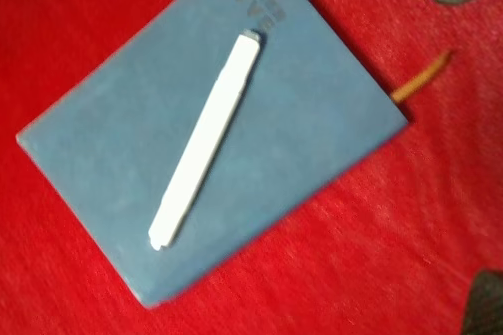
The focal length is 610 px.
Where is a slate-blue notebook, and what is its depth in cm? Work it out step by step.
Pixel: (313, 114)
Edge pixels: (86, 228), (329, 27)
Size in the image = √((329 - 86)² + (228 - 27)²) = 315 px
Actual size ≈ 20.8 cm
Distance from the camera = focal length · actual size / size in the image = 610 · 20.8 / 315 = 40.3 cm
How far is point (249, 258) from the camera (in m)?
0.412
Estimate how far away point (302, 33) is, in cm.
38.3
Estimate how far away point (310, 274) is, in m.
0.403
